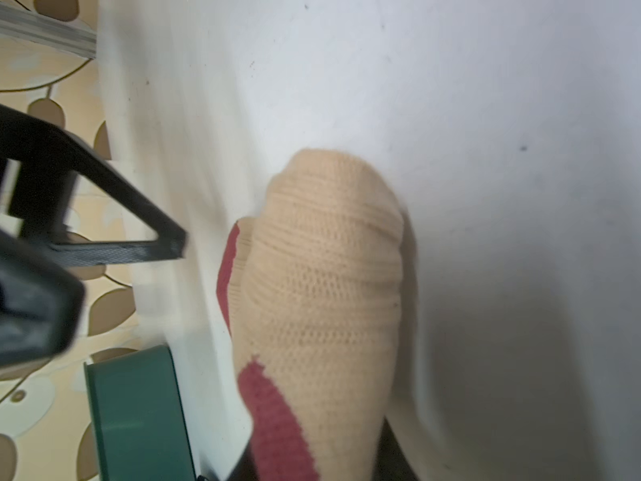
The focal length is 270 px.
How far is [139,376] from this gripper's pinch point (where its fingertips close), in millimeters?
328

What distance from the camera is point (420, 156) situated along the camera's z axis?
7.7cm

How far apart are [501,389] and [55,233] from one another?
0.19 metres

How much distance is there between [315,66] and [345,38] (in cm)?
1.6

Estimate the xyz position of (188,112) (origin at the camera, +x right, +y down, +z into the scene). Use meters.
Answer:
(-0.101, -0.093, 0.209)

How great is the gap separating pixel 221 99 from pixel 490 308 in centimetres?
17.1

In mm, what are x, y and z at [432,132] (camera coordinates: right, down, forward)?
(31, -28, 73)

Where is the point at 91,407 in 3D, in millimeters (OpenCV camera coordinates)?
(-241, 164, 287)

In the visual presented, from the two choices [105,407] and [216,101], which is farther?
[105,407]

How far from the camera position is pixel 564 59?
53mm

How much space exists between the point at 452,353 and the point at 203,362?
0.25m

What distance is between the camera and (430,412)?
8.7 centimetres

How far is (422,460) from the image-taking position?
9.2 cm

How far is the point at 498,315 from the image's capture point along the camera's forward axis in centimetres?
6.8

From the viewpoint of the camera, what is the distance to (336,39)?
0.09m

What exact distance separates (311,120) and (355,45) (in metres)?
0.03

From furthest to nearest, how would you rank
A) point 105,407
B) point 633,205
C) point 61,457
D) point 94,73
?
point 94,73 > point 61,457 > point 105,407 > point 633,205

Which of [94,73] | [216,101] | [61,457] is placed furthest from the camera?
[94,73]

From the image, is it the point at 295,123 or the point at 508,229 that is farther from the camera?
the point at 295,123

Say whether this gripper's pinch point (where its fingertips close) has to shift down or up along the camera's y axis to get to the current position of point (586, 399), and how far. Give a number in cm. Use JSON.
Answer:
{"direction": "up", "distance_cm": 1.8}

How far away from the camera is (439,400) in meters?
0.08

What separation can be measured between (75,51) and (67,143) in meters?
0.71

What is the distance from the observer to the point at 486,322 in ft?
0.23

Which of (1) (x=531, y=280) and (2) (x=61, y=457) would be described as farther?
(2) (x=61, y=457)

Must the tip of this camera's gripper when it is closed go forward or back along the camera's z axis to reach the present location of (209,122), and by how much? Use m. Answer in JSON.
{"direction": "forward", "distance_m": 0.088}

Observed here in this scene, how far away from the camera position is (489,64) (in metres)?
0.06

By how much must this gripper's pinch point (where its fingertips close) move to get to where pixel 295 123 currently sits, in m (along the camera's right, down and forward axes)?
(-0.011, -0.098, 0.021)
